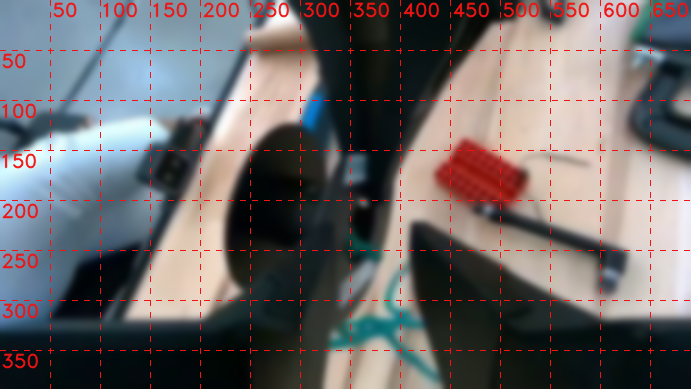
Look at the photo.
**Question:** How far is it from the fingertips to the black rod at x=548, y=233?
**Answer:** I estimate 23.7 centimeters.

